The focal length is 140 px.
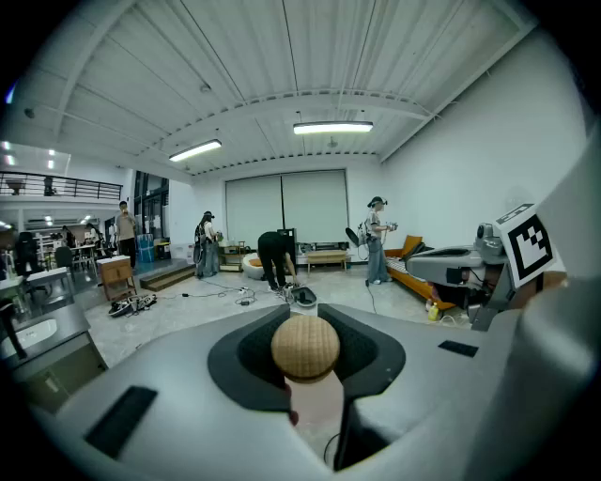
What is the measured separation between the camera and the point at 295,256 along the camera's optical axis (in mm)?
3290

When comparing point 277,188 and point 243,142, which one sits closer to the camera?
point 243,142

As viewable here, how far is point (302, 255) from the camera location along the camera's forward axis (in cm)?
389.9

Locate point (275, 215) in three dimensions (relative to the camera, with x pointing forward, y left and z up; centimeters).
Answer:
(406.7, 78.4, 61.1)

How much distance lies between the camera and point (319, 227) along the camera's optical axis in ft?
13.08

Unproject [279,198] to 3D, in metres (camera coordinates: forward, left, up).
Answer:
(4.016, 0.672, 1.099)

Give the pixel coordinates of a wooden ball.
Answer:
[305, 347]

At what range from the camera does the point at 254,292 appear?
7.912 ft

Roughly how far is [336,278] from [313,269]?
2.946 feet

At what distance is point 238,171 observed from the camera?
375.8 centimetres

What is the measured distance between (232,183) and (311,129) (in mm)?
3187

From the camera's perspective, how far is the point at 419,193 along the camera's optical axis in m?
2.33

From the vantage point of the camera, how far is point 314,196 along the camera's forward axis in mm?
3931

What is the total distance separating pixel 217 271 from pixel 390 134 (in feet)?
17.78

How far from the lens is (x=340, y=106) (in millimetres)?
1617

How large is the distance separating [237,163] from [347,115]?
10.399 feet

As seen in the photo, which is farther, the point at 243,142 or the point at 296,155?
the point at 296,155

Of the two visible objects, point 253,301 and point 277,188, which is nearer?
point 253,301
